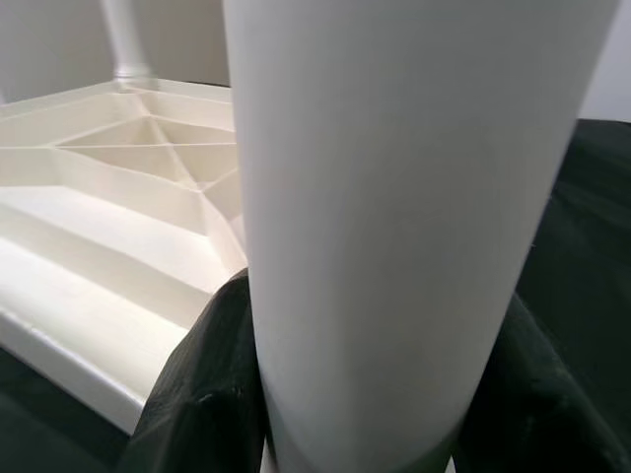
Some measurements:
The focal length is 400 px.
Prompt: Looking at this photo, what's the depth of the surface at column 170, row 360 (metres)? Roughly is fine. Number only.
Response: 0.06

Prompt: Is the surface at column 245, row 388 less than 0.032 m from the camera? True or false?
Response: False.

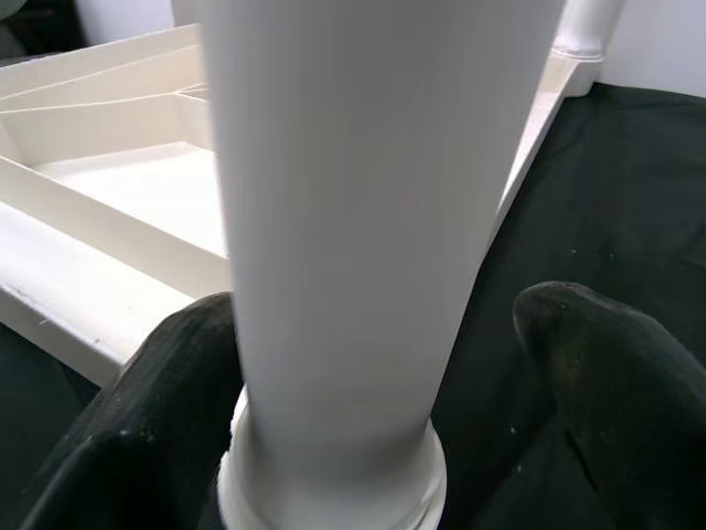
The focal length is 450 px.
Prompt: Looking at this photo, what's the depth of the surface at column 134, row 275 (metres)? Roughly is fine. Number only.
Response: 0.15

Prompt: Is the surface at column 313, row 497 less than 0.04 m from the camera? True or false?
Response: False.

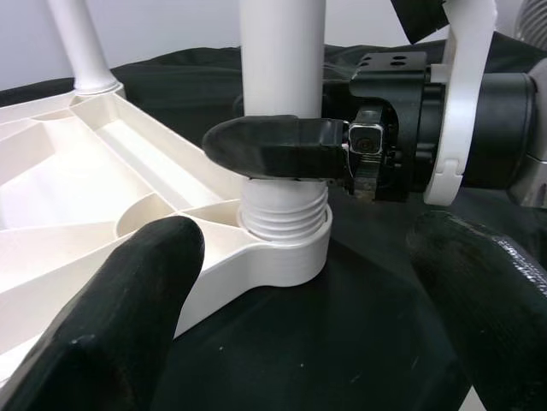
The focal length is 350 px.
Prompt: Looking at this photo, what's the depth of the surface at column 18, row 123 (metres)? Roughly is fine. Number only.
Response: 0.31

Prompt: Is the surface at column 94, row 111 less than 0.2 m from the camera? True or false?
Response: False.

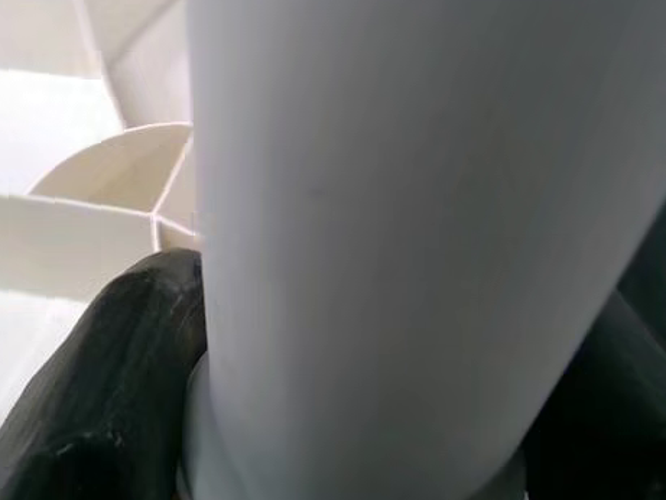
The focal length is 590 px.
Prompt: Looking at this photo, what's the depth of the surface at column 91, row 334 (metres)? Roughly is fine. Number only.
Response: 0.06

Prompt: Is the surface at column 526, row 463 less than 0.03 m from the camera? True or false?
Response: False.

